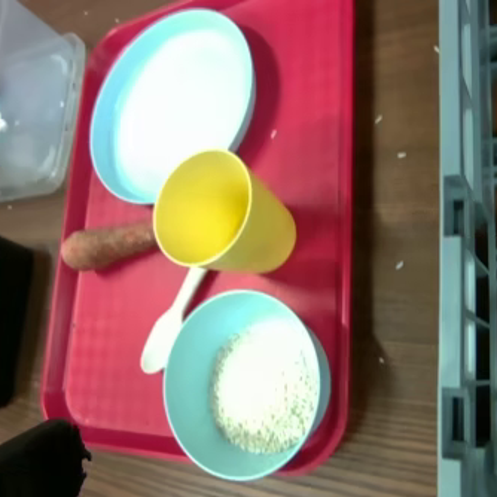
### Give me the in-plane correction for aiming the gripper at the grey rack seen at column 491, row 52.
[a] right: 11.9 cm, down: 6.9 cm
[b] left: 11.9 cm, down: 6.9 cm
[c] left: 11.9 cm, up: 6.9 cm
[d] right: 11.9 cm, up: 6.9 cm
[d]

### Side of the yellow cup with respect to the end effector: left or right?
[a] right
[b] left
[b]

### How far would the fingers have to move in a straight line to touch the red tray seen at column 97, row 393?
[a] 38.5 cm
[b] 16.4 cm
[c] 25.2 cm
[a]

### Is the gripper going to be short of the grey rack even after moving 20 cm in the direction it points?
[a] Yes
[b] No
[a]

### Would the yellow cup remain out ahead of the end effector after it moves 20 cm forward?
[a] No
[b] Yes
[b]

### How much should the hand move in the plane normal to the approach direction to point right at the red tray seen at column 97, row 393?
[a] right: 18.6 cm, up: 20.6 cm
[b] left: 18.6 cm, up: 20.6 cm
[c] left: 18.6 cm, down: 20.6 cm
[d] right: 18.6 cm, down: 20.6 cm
[c]

